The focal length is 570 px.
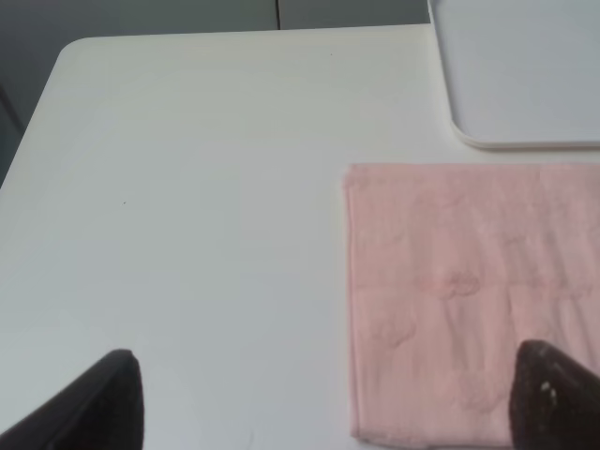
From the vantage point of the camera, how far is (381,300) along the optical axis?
1.379 ft

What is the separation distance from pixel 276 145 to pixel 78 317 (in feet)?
0.75

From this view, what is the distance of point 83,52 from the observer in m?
0.64

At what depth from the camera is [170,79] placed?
0.61 metres

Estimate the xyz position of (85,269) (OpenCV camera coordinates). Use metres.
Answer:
(-0.167, 0.037, 0.450)

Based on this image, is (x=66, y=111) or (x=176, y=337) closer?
(x=176, y=337)

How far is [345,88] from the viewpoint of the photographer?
58.7 centimetres

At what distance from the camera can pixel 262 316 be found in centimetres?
41.8

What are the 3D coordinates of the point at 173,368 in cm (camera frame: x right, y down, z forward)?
(-8.6, 10.1, 39.4)

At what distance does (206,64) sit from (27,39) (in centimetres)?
32.7

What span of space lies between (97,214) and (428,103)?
0.33 metres

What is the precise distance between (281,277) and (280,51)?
11.88 inches

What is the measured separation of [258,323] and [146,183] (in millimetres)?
179

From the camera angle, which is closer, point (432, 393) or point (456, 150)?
point (432, 393)

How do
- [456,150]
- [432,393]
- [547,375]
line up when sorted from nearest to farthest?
1. [547,375]
2. [432,393]
3. [456,150]

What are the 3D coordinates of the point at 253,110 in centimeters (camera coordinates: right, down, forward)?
(-4.6, -11.2, 57.0)

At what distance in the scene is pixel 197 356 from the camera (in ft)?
1.31

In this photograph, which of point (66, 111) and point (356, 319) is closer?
point (356, 319)

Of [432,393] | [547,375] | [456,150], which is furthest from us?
[456,150]

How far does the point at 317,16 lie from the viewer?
0.74m

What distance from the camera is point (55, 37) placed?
2.561ft

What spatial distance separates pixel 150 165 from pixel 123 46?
0.20 meters

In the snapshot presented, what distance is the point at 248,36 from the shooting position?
0.65 meters
